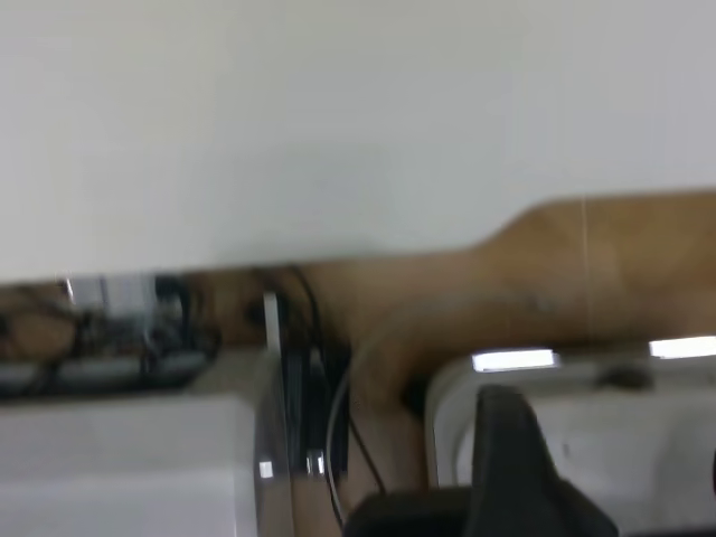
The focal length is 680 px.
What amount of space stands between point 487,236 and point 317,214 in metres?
0.106

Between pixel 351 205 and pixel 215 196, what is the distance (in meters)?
0.082

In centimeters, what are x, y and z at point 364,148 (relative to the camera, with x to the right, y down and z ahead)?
(-0.1, -7.8, 41.3)

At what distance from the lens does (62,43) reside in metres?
0.400

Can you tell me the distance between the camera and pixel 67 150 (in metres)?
0.406

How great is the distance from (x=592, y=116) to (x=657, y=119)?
0.040m

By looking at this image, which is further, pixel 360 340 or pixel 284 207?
pixel 360 340

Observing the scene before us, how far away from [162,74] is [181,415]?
24.9 cm

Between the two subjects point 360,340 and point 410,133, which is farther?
point 360,340

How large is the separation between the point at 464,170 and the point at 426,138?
0.100 ft

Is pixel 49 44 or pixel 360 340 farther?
pixel 360 340

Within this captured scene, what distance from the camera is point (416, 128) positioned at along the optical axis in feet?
1.357

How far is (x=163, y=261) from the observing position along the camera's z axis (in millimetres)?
413

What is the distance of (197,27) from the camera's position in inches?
15.86

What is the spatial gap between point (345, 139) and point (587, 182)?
0.151 m

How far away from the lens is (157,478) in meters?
0.487

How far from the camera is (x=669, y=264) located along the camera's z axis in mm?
708

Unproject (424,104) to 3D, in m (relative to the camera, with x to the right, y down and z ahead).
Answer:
(0.035, -0.104, 0.413)

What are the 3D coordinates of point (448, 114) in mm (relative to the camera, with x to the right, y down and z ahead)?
(50, -98, 414)

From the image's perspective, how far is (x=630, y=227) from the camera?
70.5cm

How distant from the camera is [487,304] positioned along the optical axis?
0.703 meters
